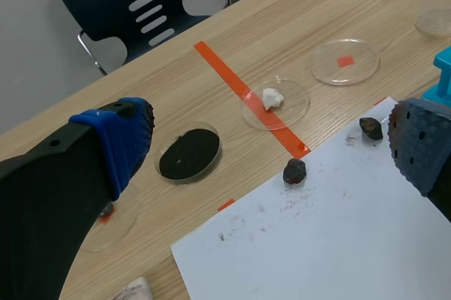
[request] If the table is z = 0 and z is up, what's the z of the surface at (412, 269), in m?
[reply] 0.000 meters
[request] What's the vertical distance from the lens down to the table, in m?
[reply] 0.306 meters
